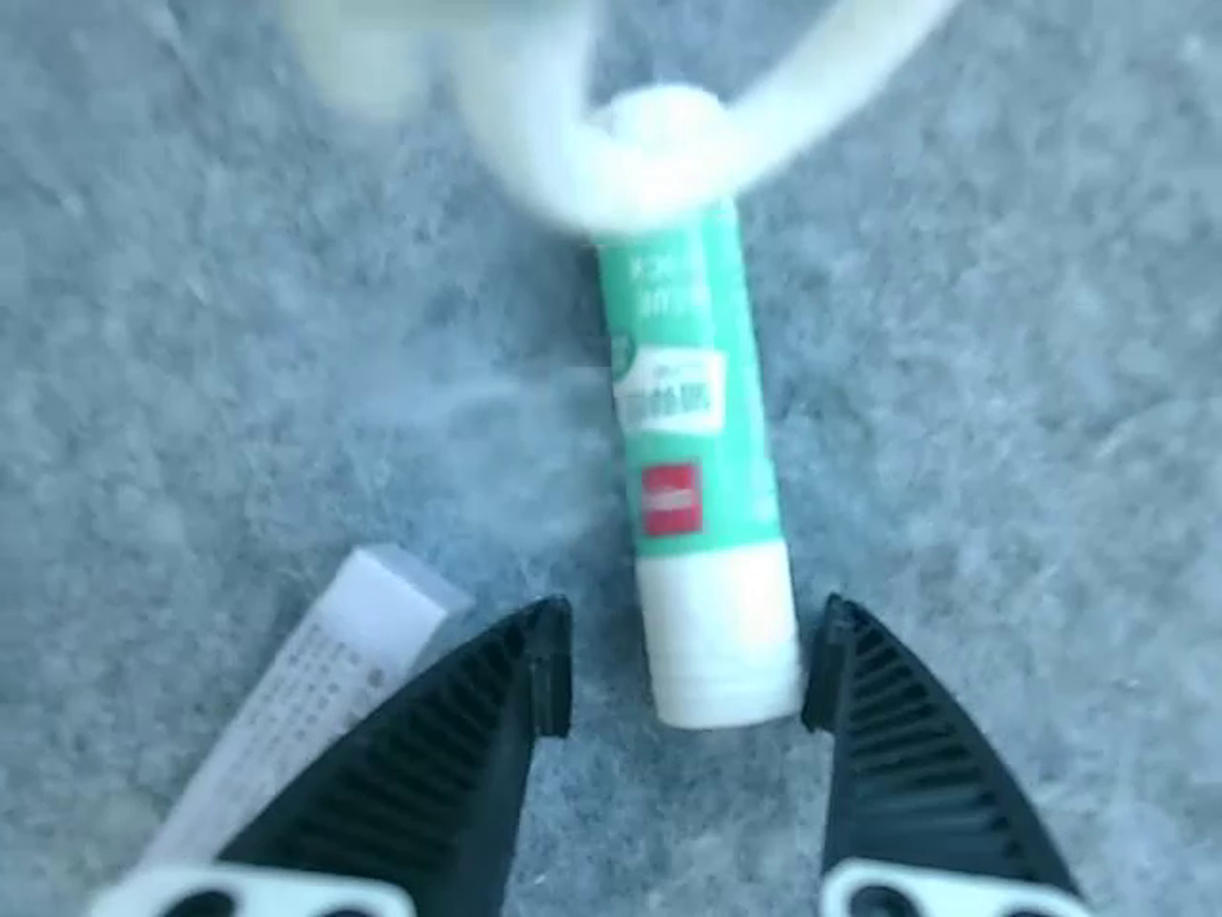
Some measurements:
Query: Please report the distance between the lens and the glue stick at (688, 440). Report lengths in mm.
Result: Depth: 126 mm.
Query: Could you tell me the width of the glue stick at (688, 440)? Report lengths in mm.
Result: Best guess: 21 mm.
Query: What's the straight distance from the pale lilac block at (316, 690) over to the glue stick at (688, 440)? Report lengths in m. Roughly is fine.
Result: Around 0.07 m.
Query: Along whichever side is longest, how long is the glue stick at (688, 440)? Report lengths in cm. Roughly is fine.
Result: Probably 7 cm.
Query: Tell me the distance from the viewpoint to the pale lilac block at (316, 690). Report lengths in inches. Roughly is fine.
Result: Depth: 5 in.
